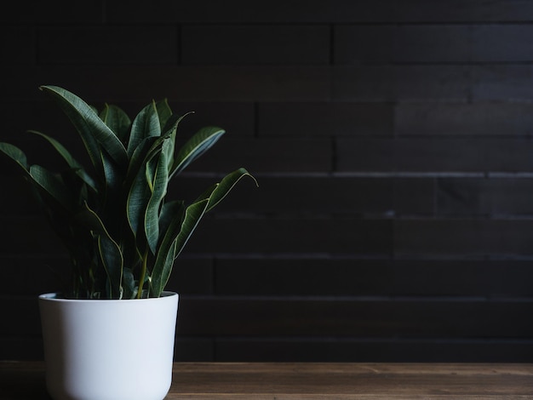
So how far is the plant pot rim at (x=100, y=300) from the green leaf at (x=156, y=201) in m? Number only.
0.118
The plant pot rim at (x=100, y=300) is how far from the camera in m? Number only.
0.943
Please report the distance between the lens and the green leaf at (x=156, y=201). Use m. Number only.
0.960
